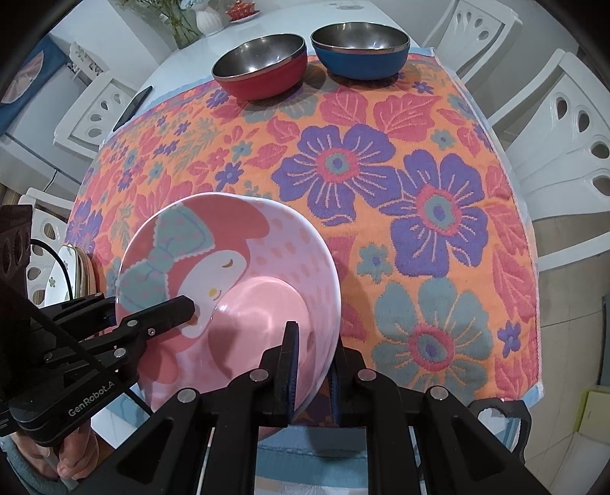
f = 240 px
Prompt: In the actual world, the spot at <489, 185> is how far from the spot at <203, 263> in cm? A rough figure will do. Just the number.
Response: 25

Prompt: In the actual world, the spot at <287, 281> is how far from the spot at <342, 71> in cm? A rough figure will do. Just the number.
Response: 24

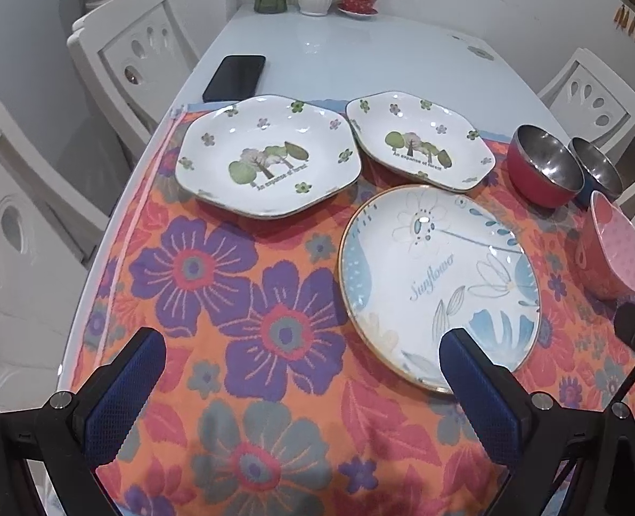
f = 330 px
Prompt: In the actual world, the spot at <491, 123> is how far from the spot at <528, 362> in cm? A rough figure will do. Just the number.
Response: 41

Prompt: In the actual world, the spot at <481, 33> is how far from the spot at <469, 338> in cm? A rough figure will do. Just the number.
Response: 113

